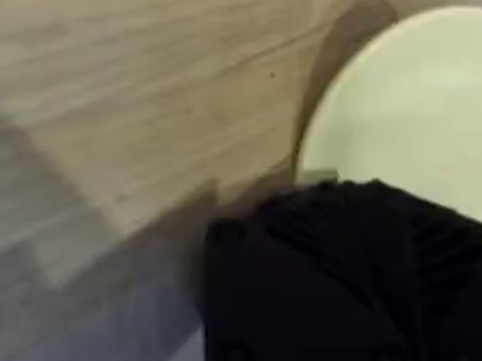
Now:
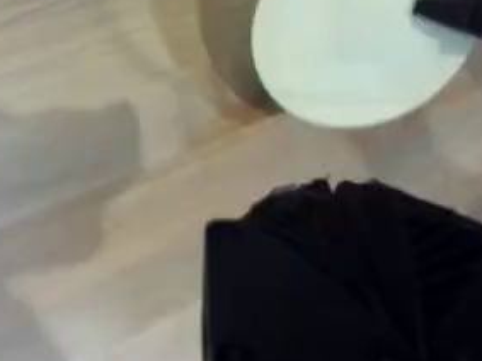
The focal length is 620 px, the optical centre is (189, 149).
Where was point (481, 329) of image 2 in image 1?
on the gripper
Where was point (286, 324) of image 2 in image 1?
on the gripper
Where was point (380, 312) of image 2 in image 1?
on the gripper
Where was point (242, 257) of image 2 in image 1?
on the gripper
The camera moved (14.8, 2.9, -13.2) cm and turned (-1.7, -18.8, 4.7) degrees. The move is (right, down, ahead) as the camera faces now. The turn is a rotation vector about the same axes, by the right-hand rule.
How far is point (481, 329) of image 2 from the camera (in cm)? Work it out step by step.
Same point in image 1: it moves with the camera, so can't triangulate
Depth by eye ~ 13.5 cm
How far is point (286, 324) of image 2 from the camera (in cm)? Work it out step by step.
Same point in image 1: it moves with the camera, so can't triangulate
Depth by eye ~ 13.5 cm
